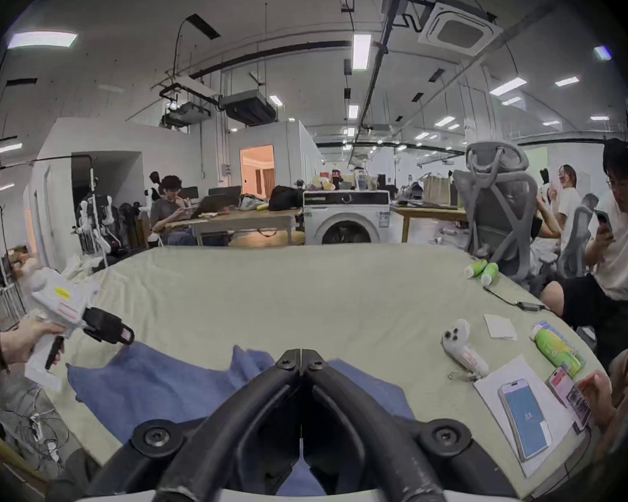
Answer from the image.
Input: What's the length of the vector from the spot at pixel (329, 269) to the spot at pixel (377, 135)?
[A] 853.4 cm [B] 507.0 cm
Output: [A]
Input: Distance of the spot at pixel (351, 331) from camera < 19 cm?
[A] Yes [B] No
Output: [B]
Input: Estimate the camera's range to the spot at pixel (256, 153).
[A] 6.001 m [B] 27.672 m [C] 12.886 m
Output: [A]
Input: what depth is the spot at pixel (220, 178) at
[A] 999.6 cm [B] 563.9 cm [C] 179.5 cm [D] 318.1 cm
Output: [B]
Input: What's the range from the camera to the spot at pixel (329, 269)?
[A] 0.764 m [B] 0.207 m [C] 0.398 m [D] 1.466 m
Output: [A]
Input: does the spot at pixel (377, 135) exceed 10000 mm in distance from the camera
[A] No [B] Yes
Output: [A]
